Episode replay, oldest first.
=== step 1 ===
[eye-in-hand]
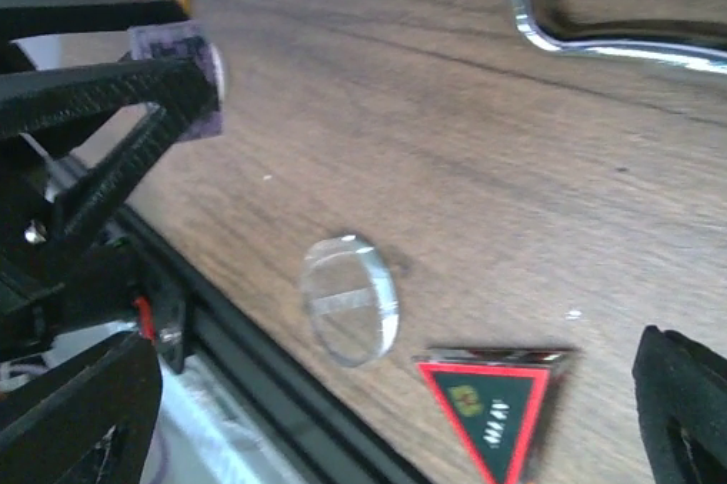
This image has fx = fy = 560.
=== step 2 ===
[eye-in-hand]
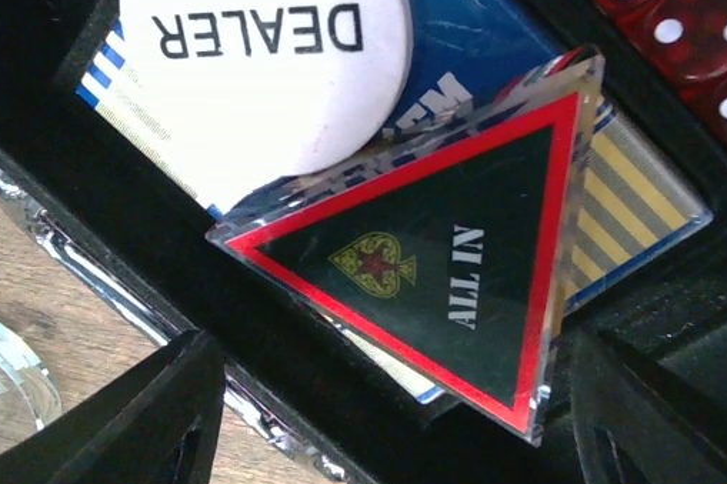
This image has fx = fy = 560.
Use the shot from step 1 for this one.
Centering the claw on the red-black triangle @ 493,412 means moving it four centimetres right and ten centimetres down.
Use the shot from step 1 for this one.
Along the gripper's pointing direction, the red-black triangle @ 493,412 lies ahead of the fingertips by seven centimetres.
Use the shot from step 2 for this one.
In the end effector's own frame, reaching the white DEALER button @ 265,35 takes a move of two centimetres left, five centimetres up and one centimetre forward.
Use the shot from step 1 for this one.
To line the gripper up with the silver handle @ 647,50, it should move seven centimetres right and three centimetres up.
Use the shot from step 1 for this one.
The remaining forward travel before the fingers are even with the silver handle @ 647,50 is eight centimetres.
